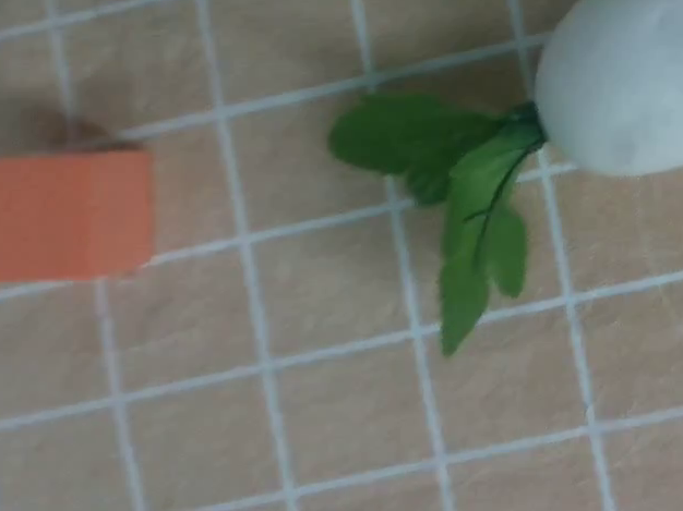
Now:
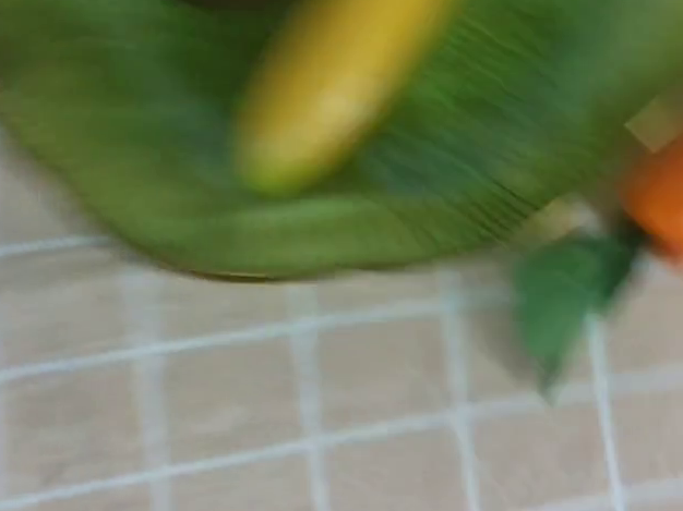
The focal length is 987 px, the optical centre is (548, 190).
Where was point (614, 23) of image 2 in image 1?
out of view
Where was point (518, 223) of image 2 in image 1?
out of view
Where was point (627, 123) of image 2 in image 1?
out of view
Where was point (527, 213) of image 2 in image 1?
out of view
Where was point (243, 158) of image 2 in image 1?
out of view
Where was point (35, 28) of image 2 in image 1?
out of view
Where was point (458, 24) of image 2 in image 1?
out of view
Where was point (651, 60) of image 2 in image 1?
out of view
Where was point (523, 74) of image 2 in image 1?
out of view
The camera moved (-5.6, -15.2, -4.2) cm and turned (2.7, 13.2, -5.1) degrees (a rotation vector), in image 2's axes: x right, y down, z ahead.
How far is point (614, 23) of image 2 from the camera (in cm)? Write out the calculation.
In image 1: out of view, so can't triangulate
Depth ≈ 33.7 cm
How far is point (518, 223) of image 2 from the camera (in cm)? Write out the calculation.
In image 1: out of view, so can't triangulate
Depth ≈ 30.5 cm
